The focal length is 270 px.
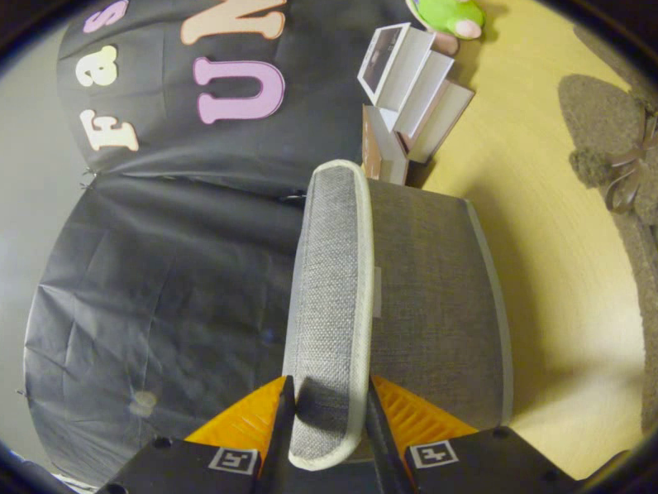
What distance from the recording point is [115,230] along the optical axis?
86.6cm

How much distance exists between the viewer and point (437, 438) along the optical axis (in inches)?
2.63

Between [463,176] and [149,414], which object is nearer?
[463,176]

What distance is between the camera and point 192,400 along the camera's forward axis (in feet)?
2.05

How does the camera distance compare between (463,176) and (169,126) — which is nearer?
(463,176)

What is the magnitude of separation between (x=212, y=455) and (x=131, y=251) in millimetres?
1060

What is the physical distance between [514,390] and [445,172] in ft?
1.03

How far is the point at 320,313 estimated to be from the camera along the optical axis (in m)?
0.14

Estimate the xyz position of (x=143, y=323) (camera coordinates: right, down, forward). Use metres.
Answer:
(-0.617, 0.274, 0.712)

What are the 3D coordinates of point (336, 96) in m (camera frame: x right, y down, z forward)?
(0.024, -0.533, 0.714)

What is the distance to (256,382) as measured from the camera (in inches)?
28.01

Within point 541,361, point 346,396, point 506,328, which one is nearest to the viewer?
point 346,396

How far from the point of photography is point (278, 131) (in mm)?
842

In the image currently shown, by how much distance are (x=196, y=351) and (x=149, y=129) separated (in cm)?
95.9

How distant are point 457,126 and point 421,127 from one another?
51mm

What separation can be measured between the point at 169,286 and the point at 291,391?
0.86 metres

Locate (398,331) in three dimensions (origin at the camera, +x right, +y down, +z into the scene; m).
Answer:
(0.047, 0.065, 0.171)

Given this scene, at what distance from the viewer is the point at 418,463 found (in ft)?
0.16

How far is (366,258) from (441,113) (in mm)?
305

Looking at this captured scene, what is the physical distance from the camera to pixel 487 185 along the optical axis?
0.26m

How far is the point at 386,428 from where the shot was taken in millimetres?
79

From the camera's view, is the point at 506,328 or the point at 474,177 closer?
the point at 506,328

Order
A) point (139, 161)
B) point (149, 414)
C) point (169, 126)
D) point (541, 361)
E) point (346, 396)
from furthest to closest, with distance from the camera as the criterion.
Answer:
1. point (139, 161)
2. point (169, 126)
3. point (149, 414)
4. point (541, 361)
5. point (346, 396)
